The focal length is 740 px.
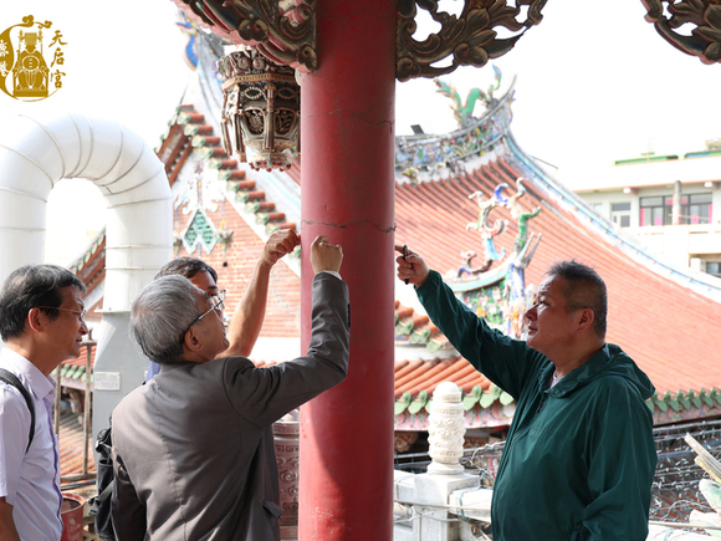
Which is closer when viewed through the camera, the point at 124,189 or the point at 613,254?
the point at 124,189

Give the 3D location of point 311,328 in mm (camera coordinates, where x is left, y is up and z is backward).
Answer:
(131, -156, -1964)

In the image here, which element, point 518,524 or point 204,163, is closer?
point 518,524

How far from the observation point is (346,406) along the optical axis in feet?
7.06

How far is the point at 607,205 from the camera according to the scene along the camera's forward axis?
24.5 metres

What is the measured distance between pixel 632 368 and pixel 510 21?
1.15 meters

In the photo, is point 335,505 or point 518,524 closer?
point 518,524

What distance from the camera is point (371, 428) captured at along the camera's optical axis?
2.17 metres

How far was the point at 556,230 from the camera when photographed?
955cm

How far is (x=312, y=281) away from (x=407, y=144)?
7.66m

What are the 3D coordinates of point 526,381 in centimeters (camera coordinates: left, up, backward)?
(-49, -33, -217)

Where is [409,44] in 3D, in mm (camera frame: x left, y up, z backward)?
(-150, 691, -2265)

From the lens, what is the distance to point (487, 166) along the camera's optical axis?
10247 mm

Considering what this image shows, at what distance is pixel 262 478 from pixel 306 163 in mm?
968

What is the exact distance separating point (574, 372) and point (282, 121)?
4.27ft

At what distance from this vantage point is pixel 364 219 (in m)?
2.17

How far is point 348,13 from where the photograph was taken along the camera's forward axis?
217 centimetres

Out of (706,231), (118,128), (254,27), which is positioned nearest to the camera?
(254,27)

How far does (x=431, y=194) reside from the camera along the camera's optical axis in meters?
9.50

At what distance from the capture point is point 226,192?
7614mm

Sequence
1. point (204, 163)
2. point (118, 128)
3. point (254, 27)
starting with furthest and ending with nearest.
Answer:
1. point (204, 163)
2. point (118, 128)
3. point (254, 27)

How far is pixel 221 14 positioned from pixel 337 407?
3.72 feet

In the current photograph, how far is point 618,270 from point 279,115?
7428mm
